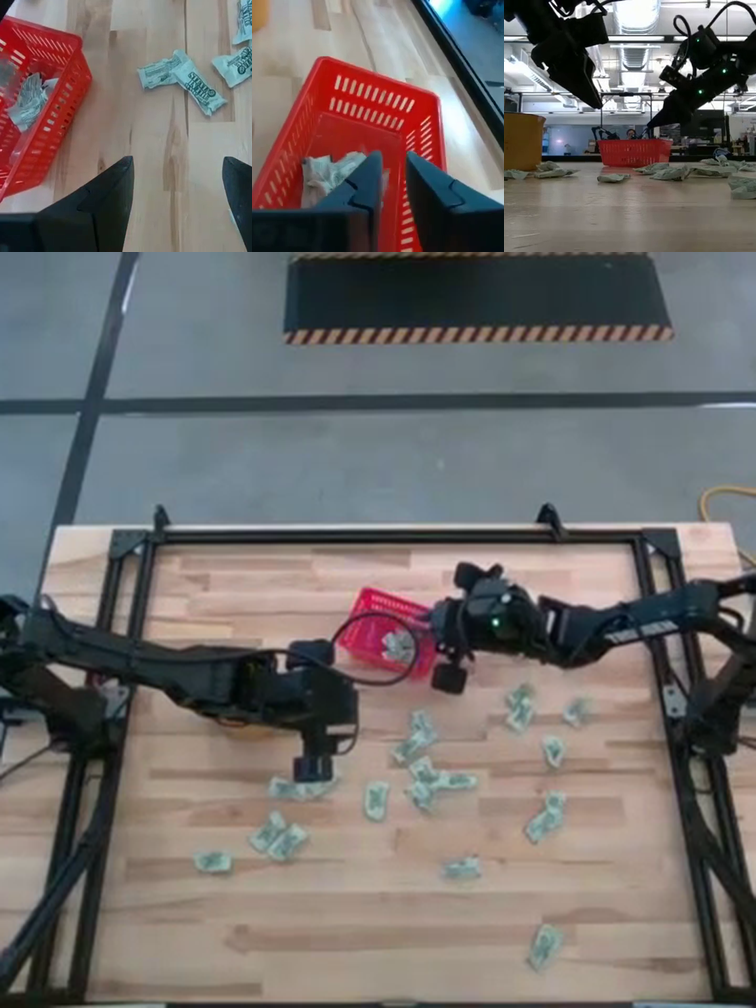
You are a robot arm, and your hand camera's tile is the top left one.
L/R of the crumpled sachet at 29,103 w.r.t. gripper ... Left.
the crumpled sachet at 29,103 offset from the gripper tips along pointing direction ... 0.13 m.
